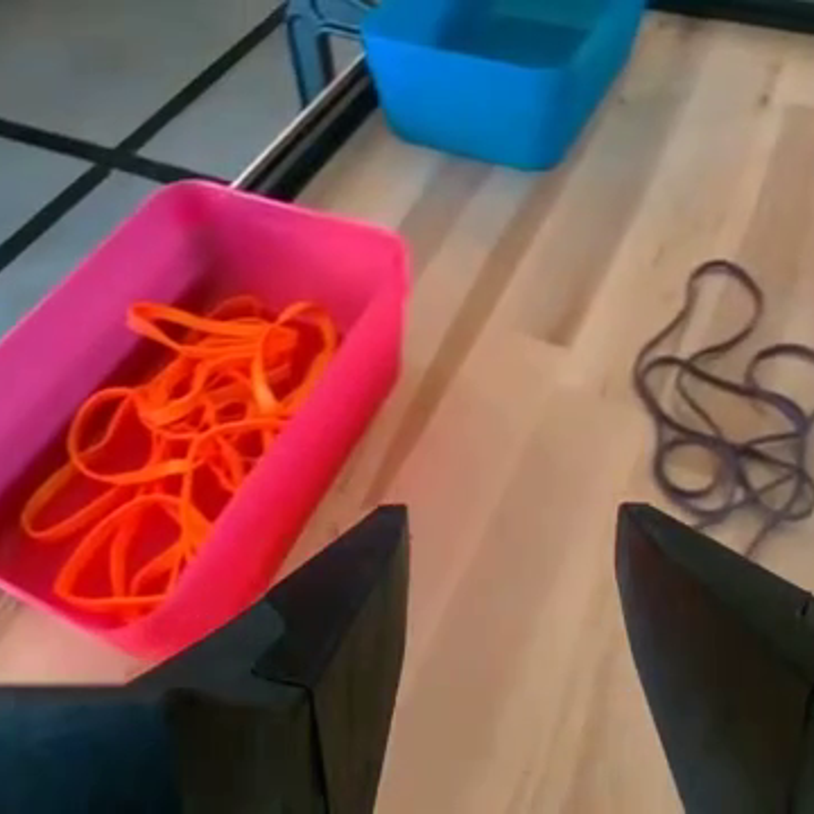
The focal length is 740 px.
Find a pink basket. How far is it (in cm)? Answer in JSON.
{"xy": [211, 245], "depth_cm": 34.9}
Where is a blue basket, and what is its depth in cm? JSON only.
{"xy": [491, 68], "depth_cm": 37.4}
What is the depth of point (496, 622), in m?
0.269
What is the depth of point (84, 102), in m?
2.128
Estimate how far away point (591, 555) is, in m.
0.282
